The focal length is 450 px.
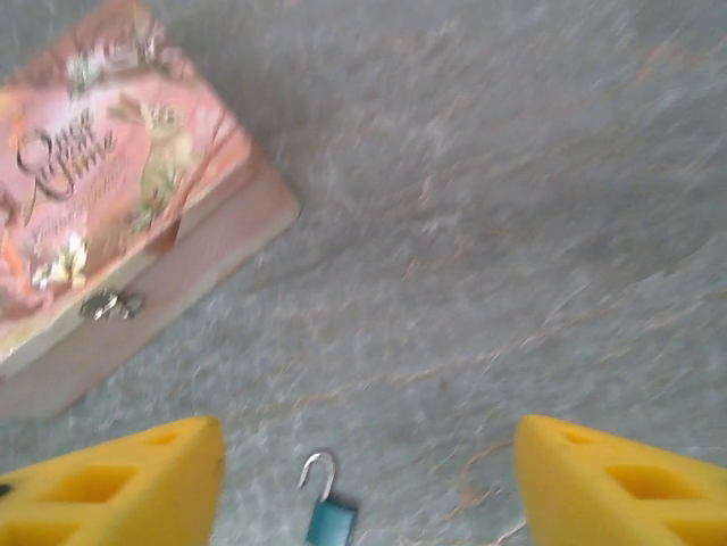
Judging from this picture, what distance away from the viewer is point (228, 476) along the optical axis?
27.8cm

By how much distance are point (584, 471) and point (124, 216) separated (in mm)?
251

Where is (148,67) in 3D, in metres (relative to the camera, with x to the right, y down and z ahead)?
(-0.135, -0.124, 0.270)

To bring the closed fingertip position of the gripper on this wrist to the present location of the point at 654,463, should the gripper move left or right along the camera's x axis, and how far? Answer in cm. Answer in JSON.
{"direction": "right", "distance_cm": 4.6}

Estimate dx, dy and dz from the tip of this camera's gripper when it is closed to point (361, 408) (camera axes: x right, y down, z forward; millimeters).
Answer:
(-4, 50, 179)

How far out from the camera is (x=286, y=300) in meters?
0.302

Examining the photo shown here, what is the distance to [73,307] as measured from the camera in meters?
0.236

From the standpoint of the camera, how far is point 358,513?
256 millimetres

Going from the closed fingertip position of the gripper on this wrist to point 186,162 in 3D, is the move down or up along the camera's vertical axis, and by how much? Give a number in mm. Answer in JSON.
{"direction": "up", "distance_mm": 94}

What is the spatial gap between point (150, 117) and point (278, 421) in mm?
200

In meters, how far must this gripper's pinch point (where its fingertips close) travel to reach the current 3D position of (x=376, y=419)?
0.184

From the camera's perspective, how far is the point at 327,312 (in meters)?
0.294

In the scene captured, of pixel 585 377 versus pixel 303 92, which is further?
pixel 303 92

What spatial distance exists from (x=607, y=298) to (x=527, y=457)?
204 mm

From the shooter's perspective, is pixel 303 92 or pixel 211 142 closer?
pixel 211 142

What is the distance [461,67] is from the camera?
32.3 cm

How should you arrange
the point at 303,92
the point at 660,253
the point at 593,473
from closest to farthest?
the point at 593,473 < the point at 660,253 < the point at 303,92

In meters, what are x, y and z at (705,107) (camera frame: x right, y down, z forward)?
(0.213, -0.102, 0.277)

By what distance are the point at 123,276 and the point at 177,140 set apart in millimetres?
82

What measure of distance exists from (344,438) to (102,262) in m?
0.171

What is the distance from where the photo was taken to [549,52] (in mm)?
311

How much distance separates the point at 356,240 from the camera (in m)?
0.303

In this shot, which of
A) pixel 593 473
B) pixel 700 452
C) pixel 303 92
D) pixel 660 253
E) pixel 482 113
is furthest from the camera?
pixel 303 92

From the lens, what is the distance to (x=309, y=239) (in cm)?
31.1

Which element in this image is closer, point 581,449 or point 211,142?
point 581,449

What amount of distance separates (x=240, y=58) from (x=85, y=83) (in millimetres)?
130

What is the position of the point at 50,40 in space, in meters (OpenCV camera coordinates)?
(-0.309, -0.222, 0.428)
